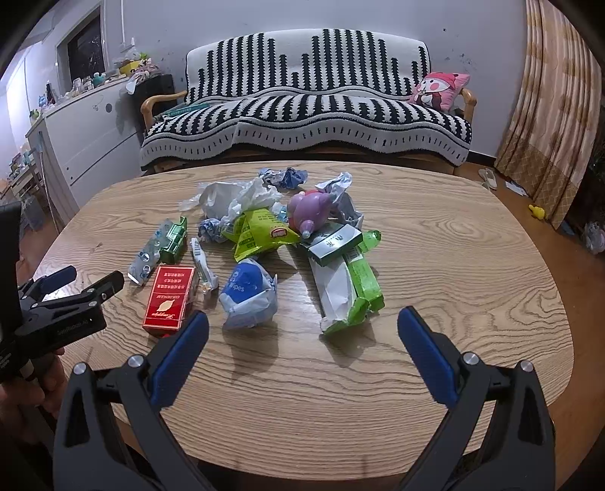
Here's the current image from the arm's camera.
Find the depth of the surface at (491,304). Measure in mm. 226 mm.
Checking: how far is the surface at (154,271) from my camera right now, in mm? 290 mm.
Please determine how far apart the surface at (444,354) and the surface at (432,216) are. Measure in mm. 341 mm.
